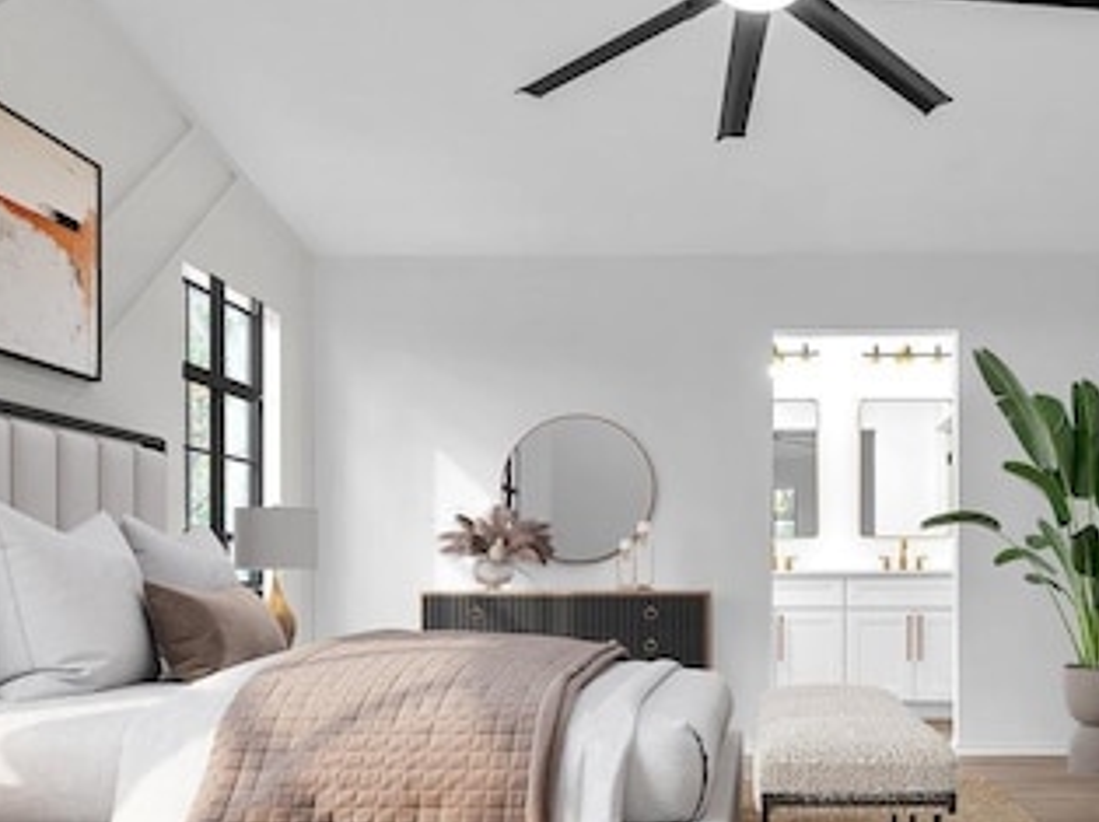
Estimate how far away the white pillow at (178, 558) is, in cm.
375.2
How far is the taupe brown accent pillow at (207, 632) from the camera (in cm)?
339.3
